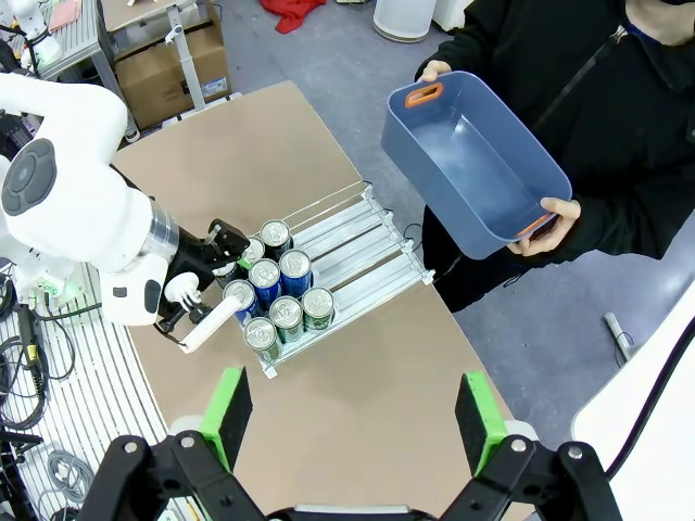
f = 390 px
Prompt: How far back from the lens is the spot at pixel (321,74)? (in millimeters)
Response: The distance from the camera to the spot at pixel (321,74) is 2149mm.

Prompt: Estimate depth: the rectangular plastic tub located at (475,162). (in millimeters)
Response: Relative to the camera, the rectangular plastic tub located at (475,162) sits at a depth of 625mm.

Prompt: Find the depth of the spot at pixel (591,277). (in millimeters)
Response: The distance between the lens and the spot at pixel (591,277) is 1870mm.

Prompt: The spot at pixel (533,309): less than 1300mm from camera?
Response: no

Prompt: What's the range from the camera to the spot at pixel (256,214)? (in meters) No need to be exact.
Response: The camera sees the spot at pixel (256,214) at a depth of 0.81m.

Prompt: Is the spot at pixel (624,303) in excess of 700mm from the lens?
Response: yes

